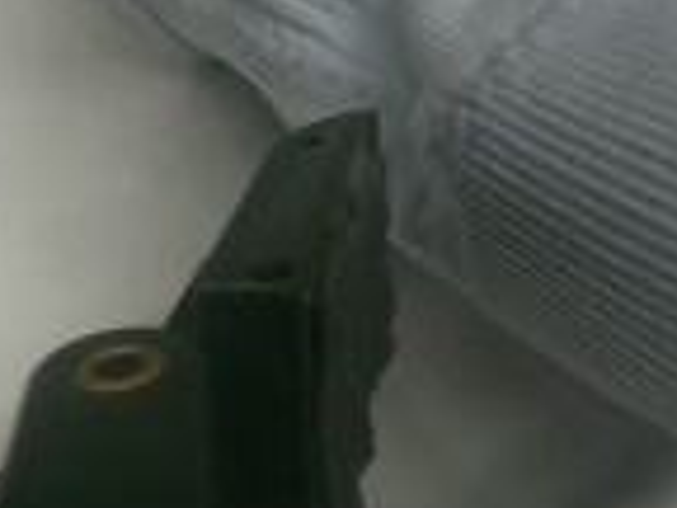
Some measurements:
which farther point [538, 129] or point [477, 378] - Point [477, 378].
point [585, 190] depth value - 9.4 cm.
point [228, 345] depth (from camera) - 8.0 cm.
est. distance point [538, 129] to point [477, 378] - 8.1 cm.
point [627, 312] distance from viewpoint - 9.3 cm.
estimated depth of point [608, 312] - 9.5 cm.
